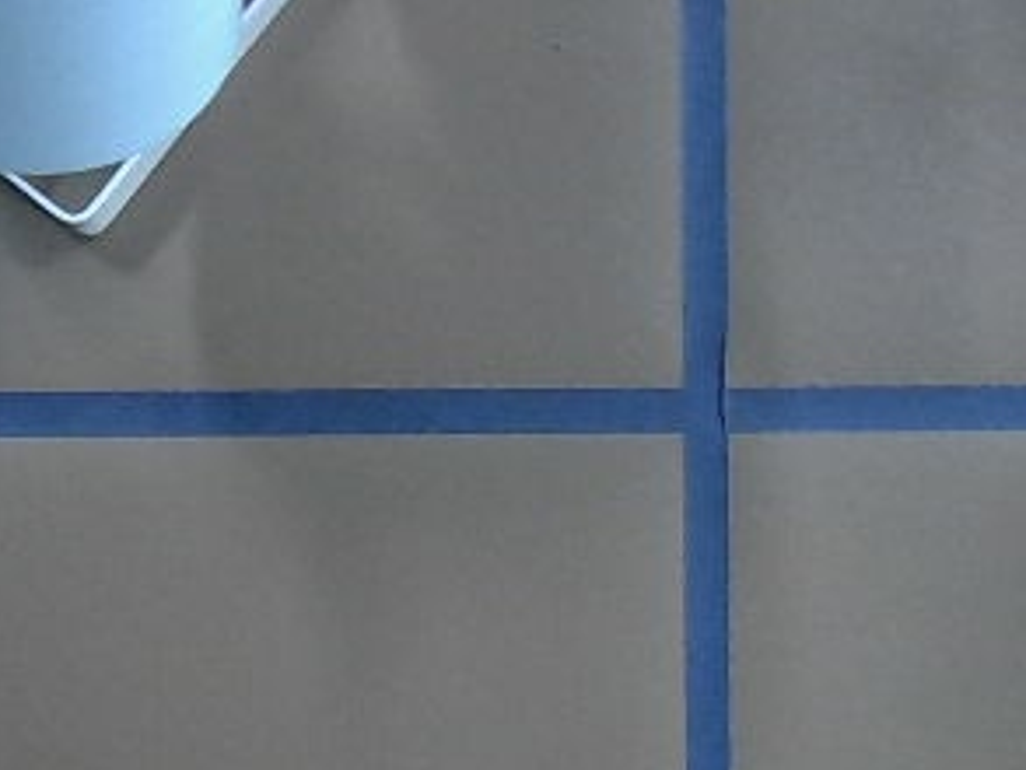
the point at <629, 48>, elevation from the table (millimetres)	0
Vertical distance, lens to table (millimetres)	356
